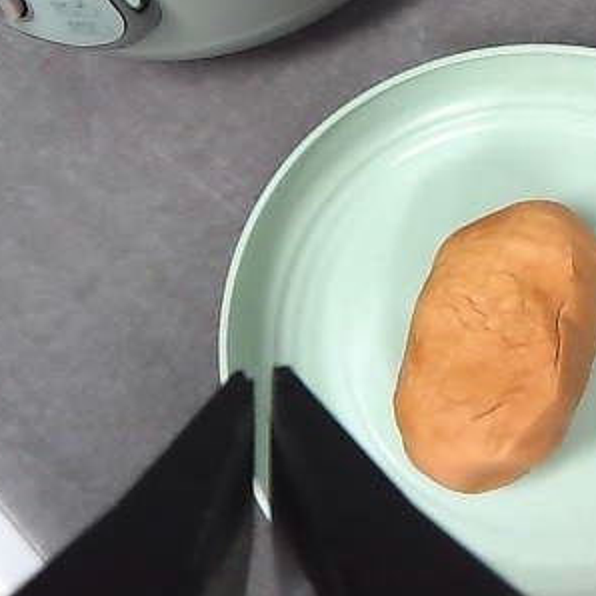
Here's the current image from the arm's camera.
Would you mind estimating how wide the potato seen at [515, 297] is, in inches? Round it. 2 inches
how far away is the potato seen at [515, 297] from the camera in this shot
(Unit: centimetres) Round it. 26 centimetres
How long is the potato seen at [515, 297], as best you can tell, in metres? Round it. 0.09 metres
